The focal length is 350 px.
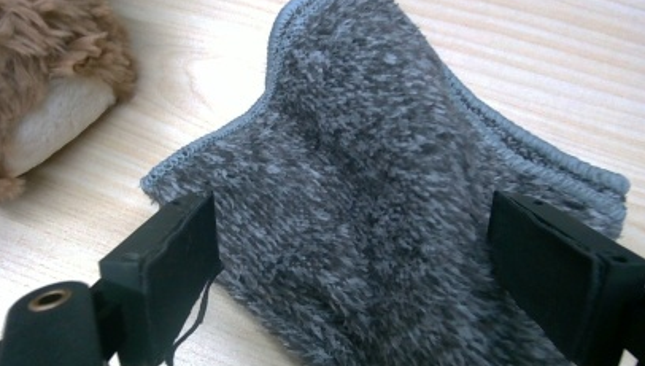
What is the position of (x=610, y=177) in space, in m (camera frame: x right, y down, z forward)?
(0.102, -0.002, 0.121)

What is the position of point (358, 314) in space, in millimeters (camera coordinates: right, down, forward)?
(10, 38, 99)

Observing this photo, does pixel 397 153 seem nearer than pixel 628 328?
No

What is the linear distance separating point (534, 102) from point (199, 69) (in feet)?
0.518

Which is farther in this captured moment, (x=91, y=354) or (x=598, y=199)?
(x=598, y=199)

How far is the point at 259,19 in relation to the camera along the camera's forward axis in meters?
0.175

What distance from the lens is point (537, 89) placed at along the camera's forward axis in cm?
15.9

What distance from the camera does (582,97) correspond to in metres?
0.158

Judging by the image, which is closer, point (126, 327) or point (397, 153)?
point (126, 327)

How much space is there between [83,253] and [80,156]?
44 mm

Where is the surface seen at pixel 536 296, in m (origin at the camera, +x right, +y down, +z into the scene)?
(0.048, 0.025, 0.076)

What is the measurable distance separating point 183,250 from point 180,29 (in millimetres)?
142

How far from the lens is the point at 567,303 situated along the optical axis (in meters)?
0.067

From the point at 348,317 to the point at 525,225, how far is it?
53 millimetres

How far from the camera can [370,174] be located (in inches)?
4.15

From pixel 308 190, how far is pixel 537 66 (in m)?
0.128

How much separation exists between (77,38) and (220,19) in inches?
2.78

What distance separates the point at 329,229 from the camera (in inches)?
4.33

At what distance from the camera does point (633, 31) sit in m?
0.166

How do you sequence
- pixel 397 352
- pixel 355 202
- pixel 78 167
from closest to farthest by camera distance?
pixel 397 352, pixel 355 202, pixel 78 167

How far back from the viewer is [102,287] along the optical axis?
61 mm

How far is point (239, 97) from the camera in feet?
0.529

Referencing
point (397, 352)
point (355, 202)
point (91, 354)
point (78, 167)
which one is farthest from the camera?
point (78, 167)
